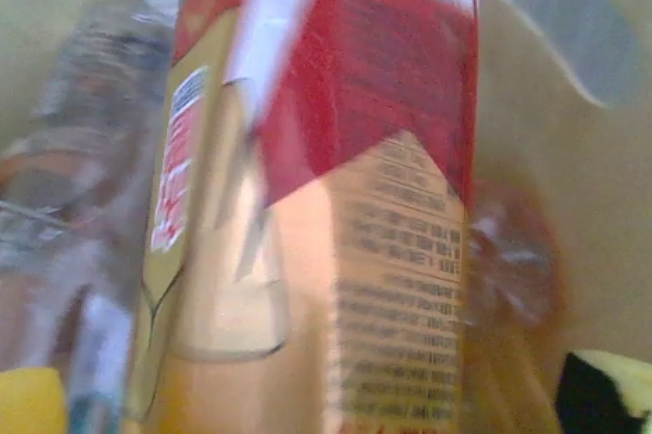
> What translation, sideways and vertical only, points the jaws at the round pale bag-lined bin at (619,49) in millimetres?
78 mm right, 40 mm up
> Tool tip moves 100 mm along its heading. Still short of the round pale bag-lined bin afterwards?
no
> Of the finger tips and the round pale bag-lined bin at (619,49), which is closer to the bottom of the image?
the finger tips
